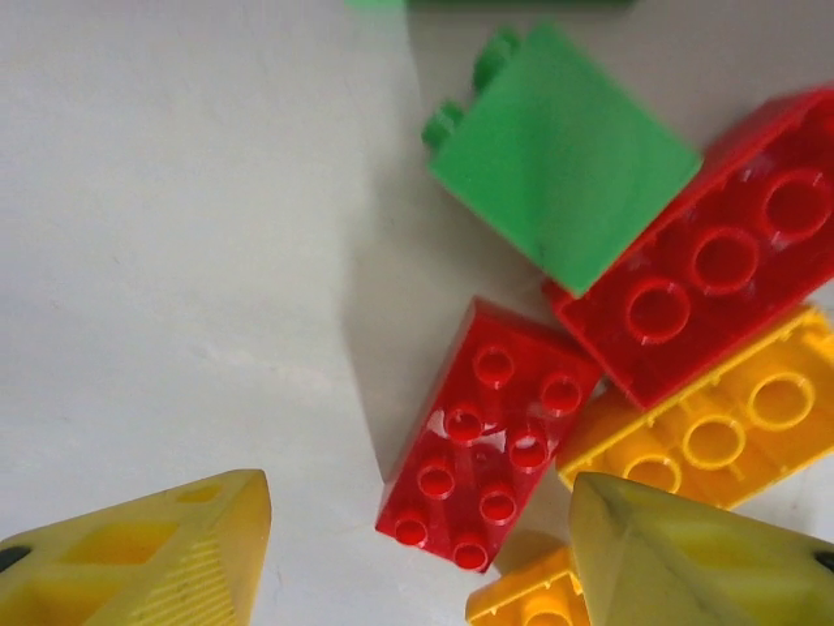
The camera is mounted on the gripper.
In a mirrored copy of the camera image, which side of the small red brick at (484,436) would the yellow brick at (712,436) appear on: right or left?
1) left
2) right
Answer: 1) left
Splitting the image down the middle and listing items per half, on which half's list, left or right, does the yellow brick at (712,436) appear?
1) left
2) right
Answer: 2) right
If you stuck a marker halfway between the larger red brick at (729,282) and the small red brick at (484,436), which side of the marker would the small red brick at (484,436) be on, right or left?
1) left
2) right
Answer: 1) left
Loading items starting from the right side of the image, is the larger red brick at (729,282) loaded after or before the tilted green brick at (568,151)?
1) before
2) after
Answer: 1) before
